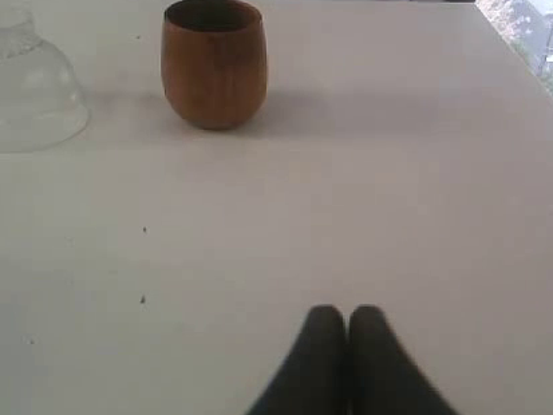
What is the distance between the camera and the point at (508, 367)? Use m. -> 0.326 m
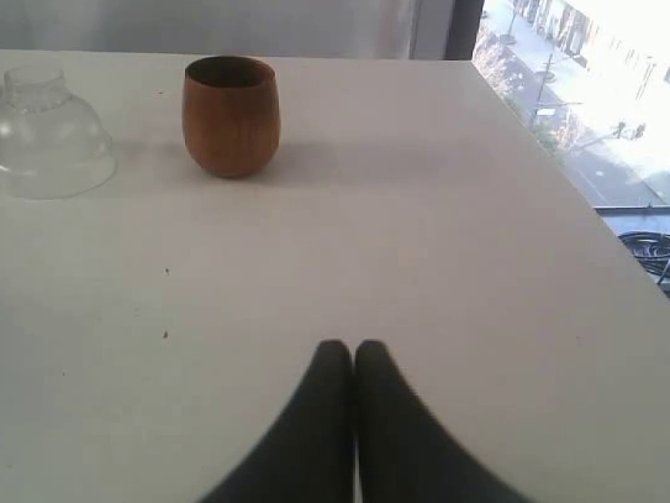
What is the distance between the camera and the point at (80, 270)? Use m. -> 0.387 m
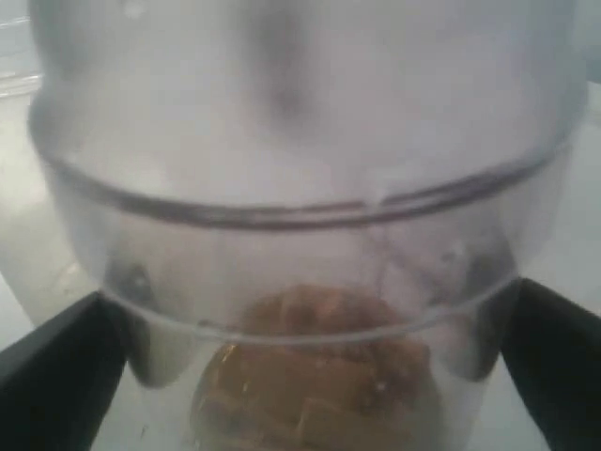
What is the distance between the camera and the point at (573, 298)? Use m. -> 0.233 m
